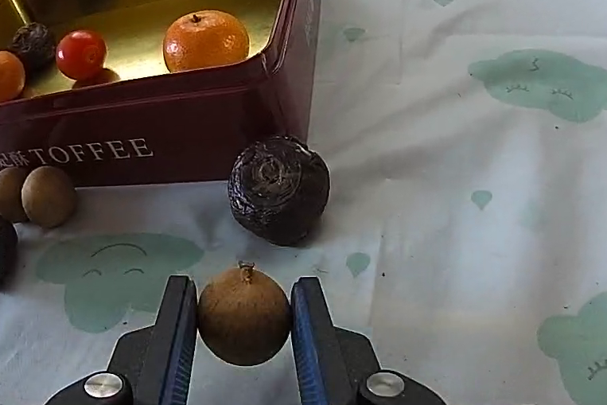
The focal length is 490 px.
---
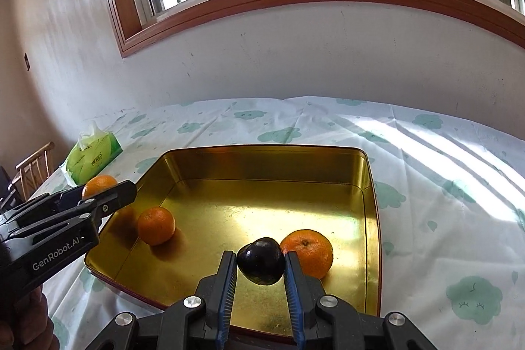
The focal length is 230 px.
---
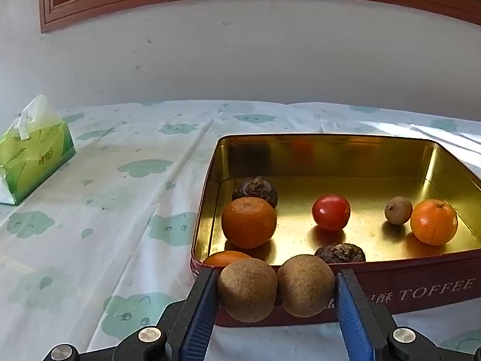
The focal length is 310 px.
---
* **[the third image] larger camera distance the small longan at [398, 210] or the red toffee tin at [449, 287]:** the small longan
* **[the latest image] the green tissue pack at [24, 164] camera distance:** 27 cm
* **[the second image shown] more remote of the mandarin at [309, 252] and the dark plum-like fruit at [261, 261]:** the mandarin
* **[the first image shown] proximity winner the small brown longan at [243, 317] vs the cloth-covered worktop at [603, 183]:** the small brown longan
